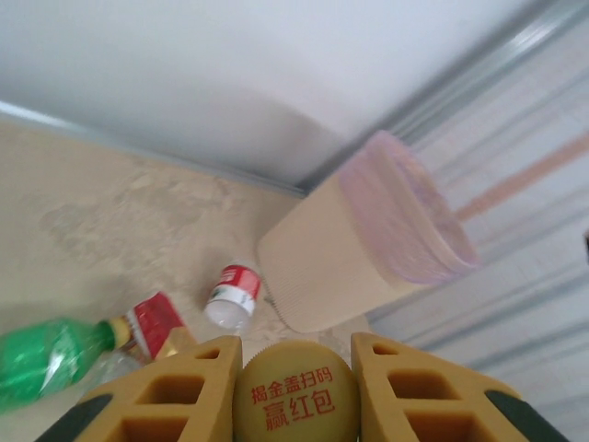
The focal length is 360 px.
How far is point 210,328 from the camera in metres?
0.50

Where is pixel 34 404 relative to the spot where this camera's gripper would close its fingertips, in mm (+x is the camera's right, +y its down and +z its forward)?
(-224, 128, 216)

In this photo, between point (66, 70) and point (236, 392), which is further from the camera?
point (66, 70)

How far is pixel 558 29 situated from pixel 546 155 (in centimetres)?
26.7

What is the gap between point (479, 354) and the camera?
30.28 inches

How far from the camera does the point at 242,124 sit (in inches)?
30.25

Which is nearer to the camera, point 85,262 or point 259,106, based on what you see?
point 85,262

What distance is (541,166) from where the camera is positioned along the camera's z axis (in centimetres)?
74.2

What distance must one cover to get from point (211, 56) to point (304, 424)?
0.63 metres

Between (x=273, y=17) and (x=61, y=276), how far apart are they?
489 mm

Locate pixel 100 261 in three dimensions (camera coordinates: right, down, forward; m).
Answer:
(-0.230, 0.052, 0.431)

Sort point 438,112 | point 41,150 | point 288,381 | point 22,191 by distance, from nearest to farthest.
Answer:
point 288,381 → point 22,191 → point 41,150 → point 438,112

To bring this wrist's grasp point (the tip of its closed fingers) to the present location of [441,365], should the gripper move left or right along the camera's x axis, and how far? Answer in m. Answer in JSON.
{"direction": "right", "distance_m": 0.030}

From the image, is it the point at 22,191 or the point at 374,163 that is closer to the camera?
the point at 22,191

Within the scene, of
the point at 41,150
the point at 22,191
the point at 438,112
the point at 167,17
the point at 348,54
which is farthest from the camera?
the point at 438,112

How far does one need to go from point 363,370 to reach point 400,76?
87.4cm

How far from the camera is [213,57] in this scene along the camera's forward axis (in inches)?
23.67

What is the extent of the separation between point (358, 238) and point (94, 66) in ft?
1.54

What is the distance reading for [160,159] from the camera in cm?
61.8

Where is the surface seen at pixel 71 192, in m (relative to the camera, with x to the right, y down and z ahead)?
(-0.280, -0.033, 0.453)

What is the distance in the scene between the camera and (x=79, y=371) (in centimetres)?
30.5

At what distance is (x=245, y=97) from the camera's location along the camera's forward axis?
27.80 inches

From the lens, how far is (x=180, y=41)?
0.56 m

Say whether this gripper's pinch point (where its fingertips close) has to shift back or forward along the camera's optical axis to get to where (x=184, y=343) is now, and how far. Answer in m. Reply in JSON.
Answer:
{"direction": "forward", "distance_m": 0.292}

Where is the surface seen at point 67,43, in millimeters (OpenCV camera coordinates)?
(-311, -243, 494)

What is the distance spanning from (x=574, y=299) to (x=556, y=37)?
1.777 feet

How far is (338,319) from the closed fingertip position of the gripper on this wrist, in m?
0.53
